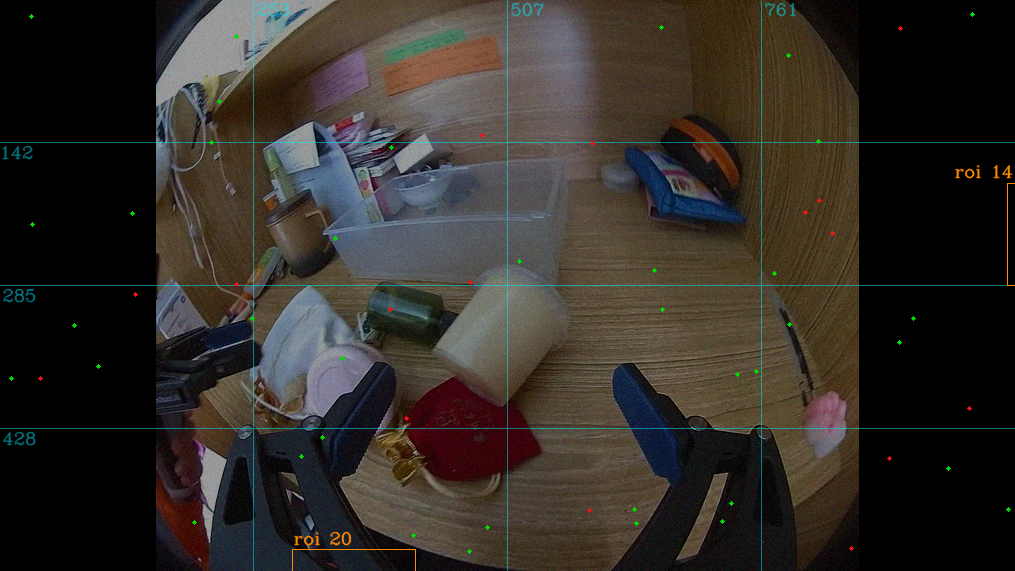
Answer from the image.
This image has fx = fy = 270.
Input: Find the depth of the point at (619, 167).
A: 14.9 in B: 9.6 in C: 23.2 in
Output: A
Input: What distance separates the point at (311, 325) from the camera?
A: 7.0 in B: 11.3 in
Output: A
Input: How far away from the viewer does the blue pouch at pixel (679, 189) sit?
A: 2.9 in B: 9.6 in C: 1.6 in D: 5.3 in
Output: B
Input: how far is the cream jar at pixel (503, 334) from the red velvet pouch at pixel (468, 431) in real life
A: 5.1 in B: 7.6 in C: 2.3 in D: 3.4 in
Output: C
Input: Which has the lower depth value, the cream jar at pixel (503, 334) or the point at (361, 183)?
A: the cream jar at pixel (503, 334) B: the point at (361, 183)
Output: A
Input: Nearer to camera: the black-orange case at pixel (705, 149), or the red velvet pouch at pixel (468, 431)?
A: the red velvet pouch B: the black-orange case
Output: A
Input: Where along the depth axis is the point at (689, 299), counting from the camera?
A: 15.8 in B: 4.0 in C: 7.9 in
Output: C
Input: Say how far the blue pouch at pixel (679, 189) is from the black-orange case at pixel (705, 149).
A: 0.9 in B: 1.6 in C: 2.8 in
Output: C
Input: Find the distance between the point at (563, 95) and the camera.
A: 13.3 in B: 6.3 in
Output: A
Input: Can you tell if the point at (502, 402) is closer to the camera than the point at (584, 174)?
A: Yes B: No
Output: A
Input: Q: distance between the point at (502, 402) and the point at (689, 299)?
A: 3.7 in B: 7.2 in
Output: B
